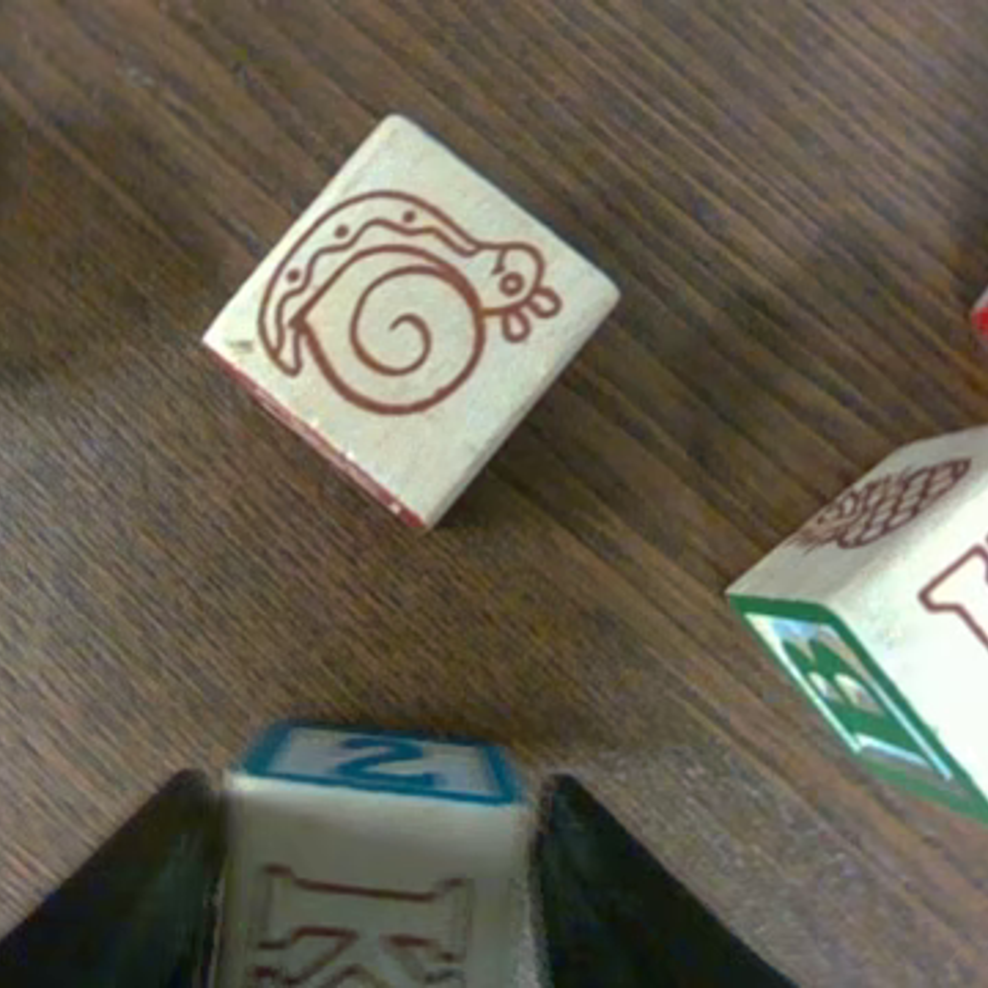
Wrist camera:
[request] need to line up on the green-printed block at (x=802, y=632), how much each way
[reply] Right 0.05 meters and up 0.01 meters
